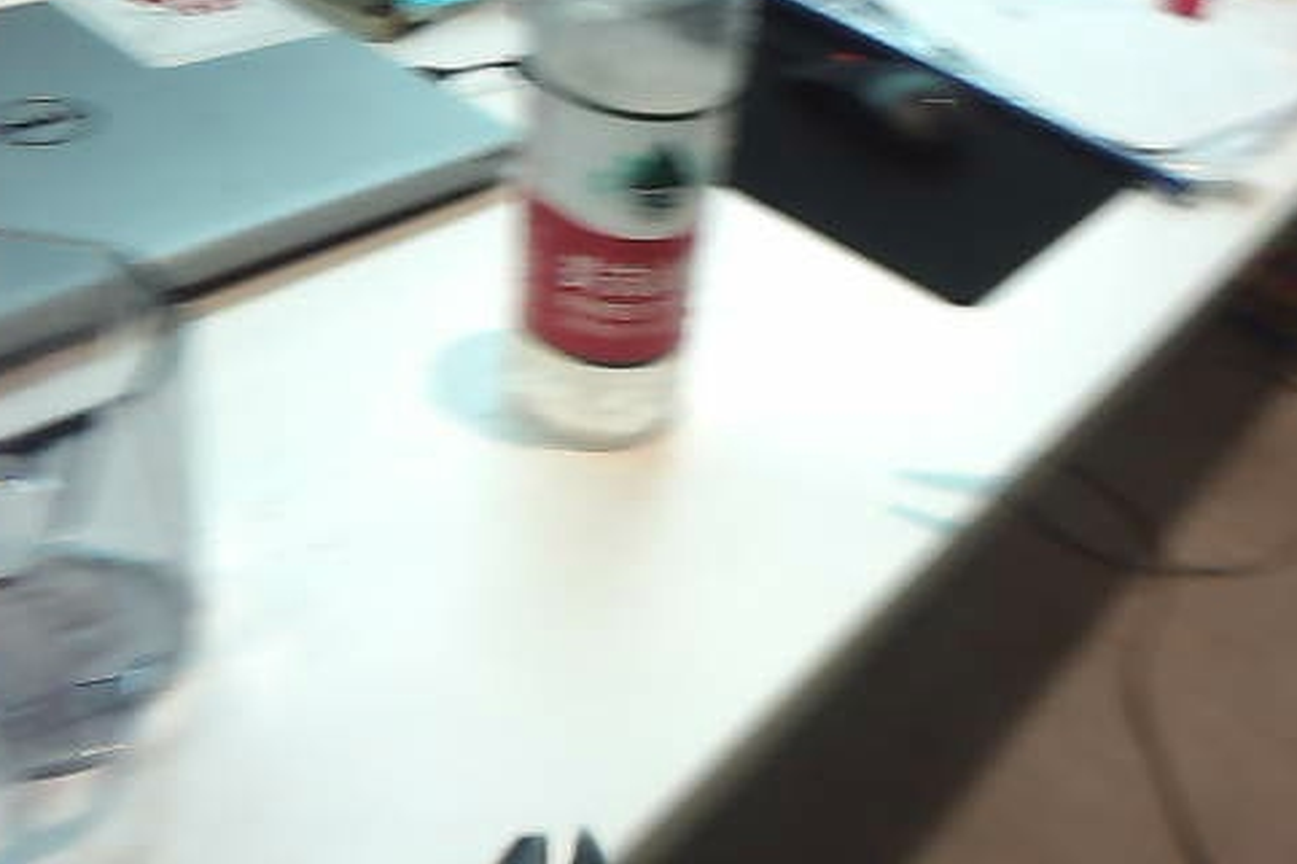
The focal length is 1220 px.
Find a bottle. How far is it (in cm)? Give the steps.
Position in the image: (617, 122)
Endpoints: (528, 89), (735, 103)
Span in pixels = sqrt((735 - 528)^2 + (103 - 89)^2) = 207 px
Physical span ≈ 6.1 cm
Distance from the camera = focal length * physical span / span in pixels = 1220 * 6.1 / 207 = 36.0 cm
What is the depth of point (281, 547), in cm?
36.3
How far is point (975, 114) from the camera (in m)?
0.680
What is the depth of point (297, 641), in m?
0.337
